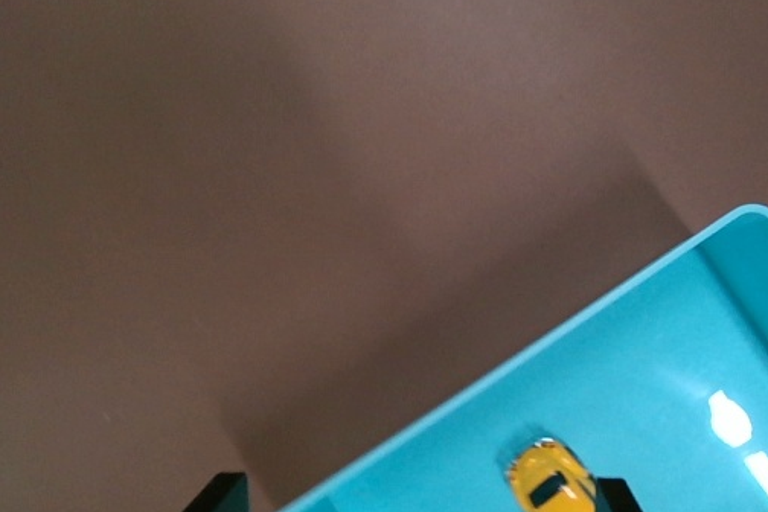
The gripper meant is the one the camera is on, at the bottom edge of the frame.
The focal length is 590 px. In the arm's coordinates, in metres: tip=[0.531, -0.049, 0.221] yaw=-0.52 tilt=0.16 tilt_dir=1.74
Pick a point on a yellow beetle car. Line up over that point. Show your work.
Yellow beetle car: pixel (550, 482)
Going straight down, the gripper lands at: (480, 367)
Gap right in the picture ≈ 0.043 m
Gap up in the picture ≈ -0.064 m
Picture right, in the arm's axes = (cos(yaw), sin(yaw)) = (cos(-0.52), sin(-0.52)) = (0.868, -0.497)
Picture up, in the arm's axes = (-sin(yaw), cos(yaw)) = (0.497, 0.868)
Move = gap right * picture right + gap up * picture up = 0.043 * (0.868, -0.497) + (-0.064) * (0.497, 0.868) = (0.006, -0.077) m
Goal = tip + move = (0.531, -0.049) + (0.006, -0.077) = (0.537, -0.126) m
Length of the move = sqrt(0.006^2 + (-0.077)^2) = 0.077 m
Lined up before moving (within 0.02 m)? 0.077 >= 0.02, so no
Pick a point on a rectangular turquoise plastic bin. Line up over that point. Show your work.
Rectangular turquoise plastic bin: pixel (721, 386)
Going straight down, the gripper lands at: (480, 367)
Gap right in the picture ≈ 0.153 m
Gap up in the picture ≈ -0.013 m
Picture right, in the arm's axes = (cos(yaw), sin(yaw)) = (cos(-0.52), sin(-0.52)) = (0.868, -0.497)
Picture up, in the arm's axes = (-sin(yaw), cos(yaw)) = (0.497, 0.868)
Move = gap right * picture right + gap up * picture up = 0.153 * (0.868, -0.497) + (-0.013) * (0.497, 0.868) = (0.126, -0.087) m
Goal = tip + move = (0.531, -0.049) + (0.126, -0.087) = (0.657, -0.136) m
Length of the move = sqrt(0.126^2 + (-0.087)^2) = 0.153 m
Lined up before moving (within 0.02 m)? 0.153 >= 0.02, so no
